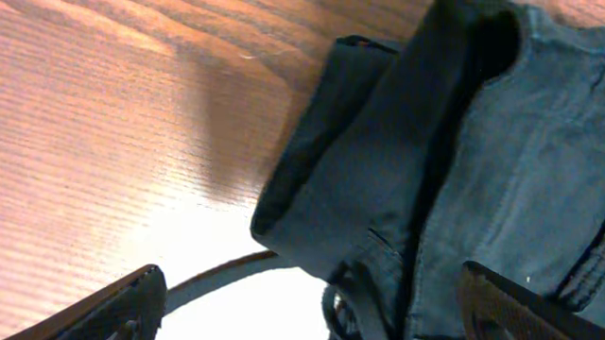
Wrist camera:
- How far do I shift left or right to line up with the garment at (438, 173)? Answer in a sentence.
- The left/right displacement of the garment at (438, 173) relative to the tool tip is 69 mm to the right.
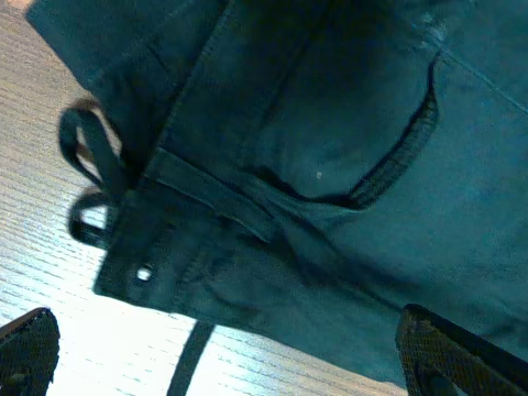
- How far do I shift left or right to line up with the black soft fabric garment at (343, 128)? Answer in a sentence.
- The left/right displacement of the black soft fabric garment at (343, 128) relative to the tool tip is 69 mm to the right.
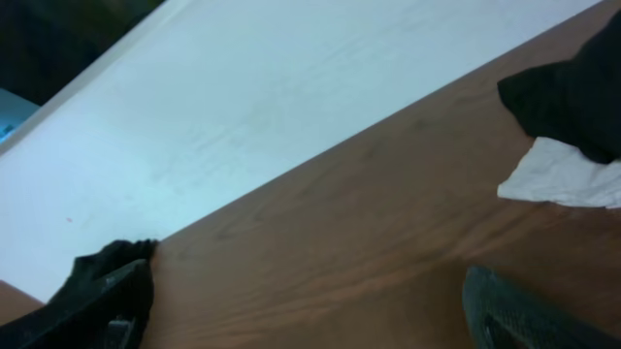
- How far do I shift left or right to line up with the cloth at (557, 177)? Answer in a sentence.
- The left/right displacement of the cloth at (557, 177) relative to the tool tip is 246 mm to the right.
